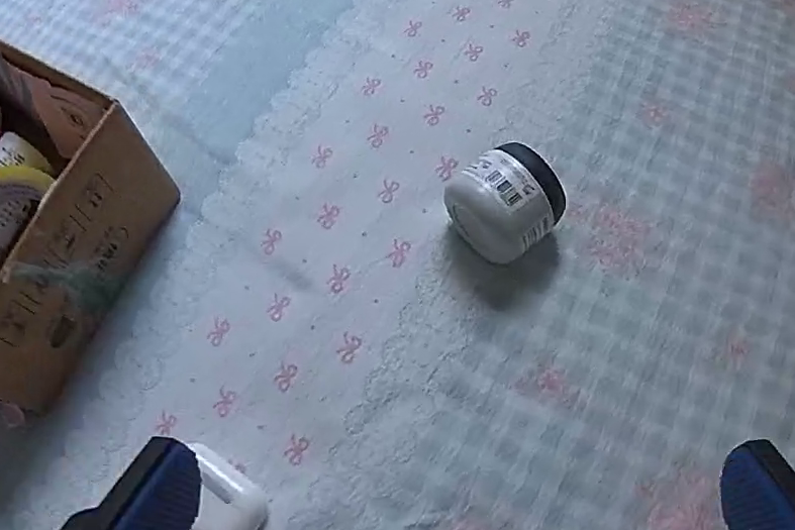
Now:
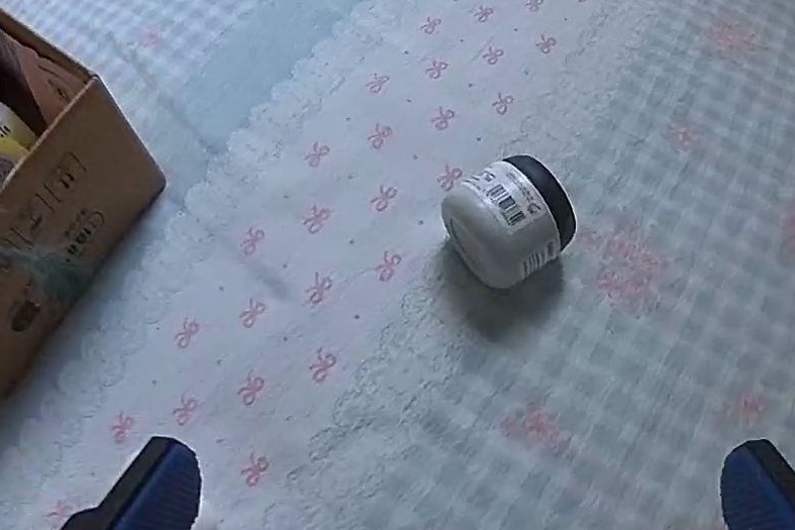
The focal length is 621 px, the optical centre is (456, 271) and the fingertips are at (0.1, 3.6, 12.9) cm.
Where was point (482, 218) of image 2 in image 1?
[483, 201]
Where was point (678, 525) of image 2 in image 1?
[683, 460]
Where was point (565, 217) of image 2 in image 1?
[556, 195]
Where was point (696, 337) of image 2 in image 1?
[682, 293]
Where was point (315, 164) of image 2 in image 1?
[321, 165]
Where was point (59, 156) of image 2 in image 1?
[87, 179]
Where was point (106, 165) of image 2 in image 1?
[129, 183]
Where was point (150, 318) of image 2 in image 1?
[181, 322]
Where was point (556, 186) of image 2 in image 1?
[545, 167]
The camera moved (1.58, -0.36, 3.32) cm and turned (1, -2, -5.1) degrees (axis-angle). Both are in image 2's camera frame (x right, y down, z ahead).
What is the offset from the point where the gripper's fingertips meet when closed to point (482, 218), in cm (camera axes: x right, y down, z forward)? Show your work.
In image 1: (483, 201)
Lens distortion: small
Corrected for the turn = (483, 201) rotated by (-1, 2, 5.1) degrees = (510, 215)
Shift in x = 510 - 482 = 28 px
Pixels from centre = 510 - 456 = 54 px
Depth = (focal length * move right - pixels from centre * move ahead) / shift = (621 * 1.58 - 54 * 3.32) / 28 = (981.18 - 179.28) / 28 = 801.9 / 28 = 28.6 cm
Right of the camera = (x - centre x) * depth / focal length = (482 - 456) * 28.6 / 621 = 1.2 cm
Down from the camera = (y - centre y) * depth / focal length = (218 - 271) * 28.6 / 621 = -2.4 cm
Offset = (right, down, depth) - fingertips = (1.2, -2.4, 28.6) - (0.1, 3.6, 12.9) = (1.1, -6.0, 15.7) cm
Would the fingertips close on that exact spot? no
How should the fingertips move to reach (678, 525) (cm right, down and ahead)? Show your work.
In image 1: (683, 460)
Lens distortion: too large to triangulate
Estimated depth: about 26.5 cm
Right of the camera: about 10.6 cm
Down from the camera: about 12.2 cm
Offset = (right, down, depth) - fingertips = (10.6, 12.2, 26.5) - (0.1, 3.6, 12.9) = (10.5, 8.6, 13.6) cm
Would the fingertips close on that exact spot? no
